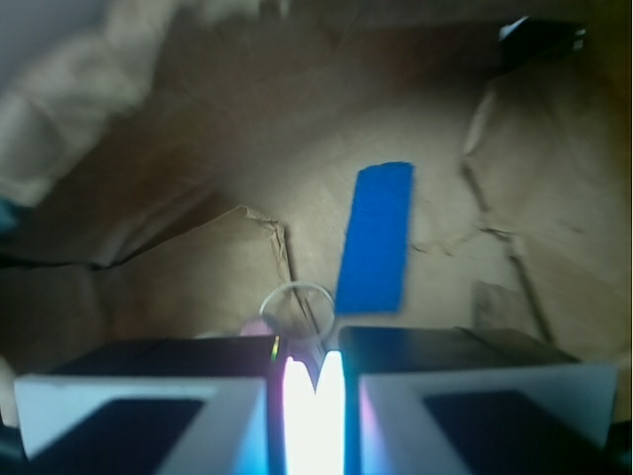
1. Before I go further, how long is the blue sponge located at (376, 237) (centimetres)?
7
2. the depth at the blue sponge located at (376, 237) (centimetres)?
16
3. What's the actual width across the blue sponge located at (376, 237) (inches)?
1
